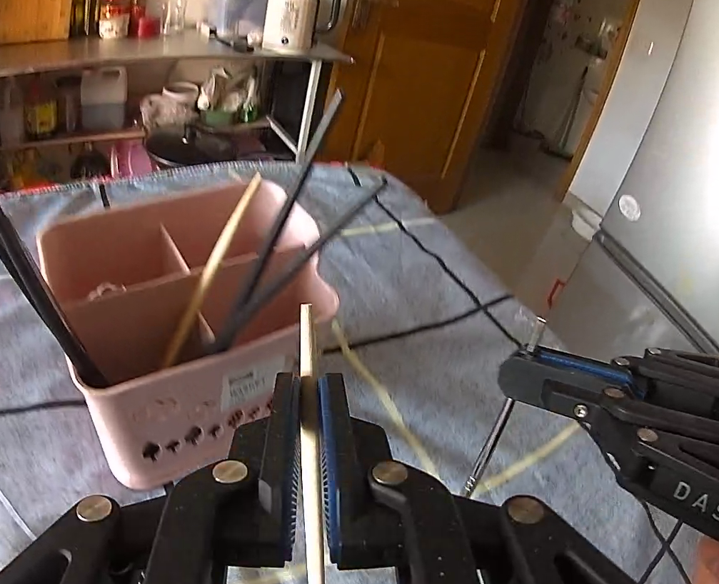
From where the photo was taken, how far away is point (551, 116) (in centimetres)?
336.3

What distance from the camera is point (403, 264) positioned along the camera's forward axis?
1.555 feet

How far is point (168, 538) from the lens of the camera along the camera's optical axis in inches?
2.33

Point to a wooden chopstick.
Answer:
(313, 521)

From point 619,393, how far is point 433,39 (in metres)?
1.586

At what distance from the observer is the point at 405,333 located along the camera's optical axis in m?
0.396

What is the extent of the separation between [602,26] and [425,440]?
13.278 feet

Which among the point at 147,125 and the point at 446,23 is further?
the point at 446,23

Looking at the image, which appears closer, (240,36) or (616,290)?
(616,290)

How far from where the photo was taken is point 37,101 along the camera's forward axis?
1.020 meters

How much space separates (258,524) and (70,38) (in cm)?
150.4

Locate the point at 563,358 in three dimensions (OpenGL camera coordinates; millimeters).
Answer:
(84, -28, -165)

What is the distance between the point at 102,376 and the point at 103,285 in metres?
0.064

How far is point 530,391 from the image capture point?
162 mm

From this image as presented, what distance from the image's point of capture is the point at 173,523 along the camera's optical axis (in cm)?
6.2

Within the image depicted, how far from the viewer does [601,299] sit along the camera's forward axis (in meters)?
0.929

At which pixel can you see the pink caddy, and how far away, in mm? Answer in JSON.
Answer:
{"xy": [147, 335], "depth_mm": 215}

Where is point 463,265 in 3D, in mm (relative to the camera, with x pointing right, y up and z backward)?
(121, 30, -500)

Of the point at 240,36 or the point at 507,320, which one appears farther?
the point at 240,36
